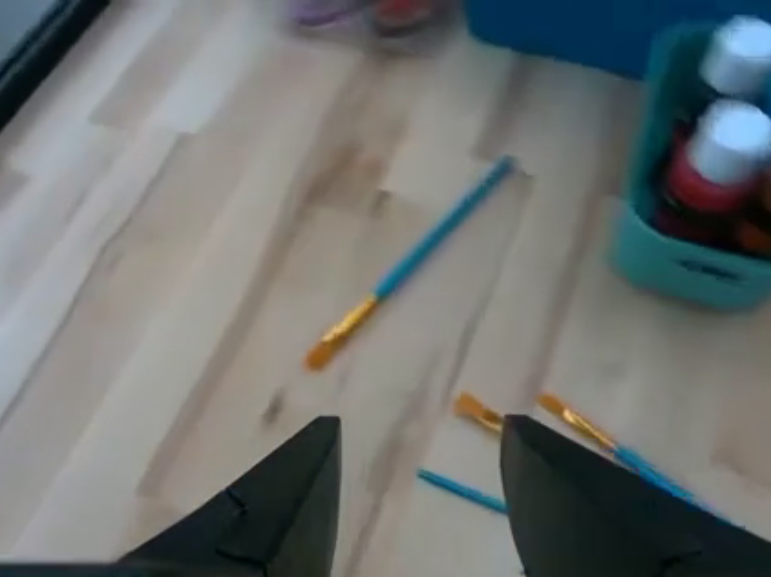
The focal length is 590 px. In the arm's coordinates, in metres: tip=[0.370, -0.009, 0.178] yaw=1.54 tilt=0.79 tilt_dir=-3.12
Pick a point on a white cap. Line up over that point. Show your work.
White cap: at (749, 44)
Going straight down, the gripper lands at: (417, 543)
Error right in the picture ≈ 0.160 m
Error up in the picture ≈ 0.203 m
Picture right, in the arm's axes = (cos(yaw), sin(yaw)) = (cos(1.54), sin(1.54)) = (0.031, 1.000)
Picture up, in the arm's axes = (-sin(yaw), cos(yaw)) = (-1.000, 0.031)
Move = error right * picture right + error up * picture up = 0.160 * (0.031, 1.000) + 0.203 * (-1.000, 0.031) = (-0.198, 0.166) m
Target = tip + move = (0.370, -0.009) + (-0.198, 0.166) = (0.172, 0.157) m
Length of the move = sqrt((-0.198)^2 + 0.166^2) = 0.258 m
Lined up to begin with (within 0.02 m)? 0.258 >= 0.02, so no
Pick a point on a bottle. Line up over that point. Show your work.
Bottle: at (717, 165)
Going straight down, the gripper lands at: (417, 543)
Error right in the picture ≈ 0.136 m
Error up in the picture ≈ 0.145 m
Picture right, in the arm's axes = (cos(yaw), sin(yaw)) = (cos(1.54), sin(1.54)) = (0.031, 1.000)
Picture up, in the arm's axes = (-sin(yaw), cos(yaw)) = (-1.000, 0.031)
Move = error right * picture right + error up * picture up = 0.136 * (0.031, 1.000) + 0.145 * (-1.000, 0.031) = (-0.141, 0.140) m
Target = tip + move = (0.370, -0.009) + (-0.141, 0.140) = (0.229, 0.131) m
Length of the move = sqrt((-0.141)^2 + 0.140^2) = 0.199 m
Lined up to begin with (within 0.02 m)? 0.199 >= 0.02, so no
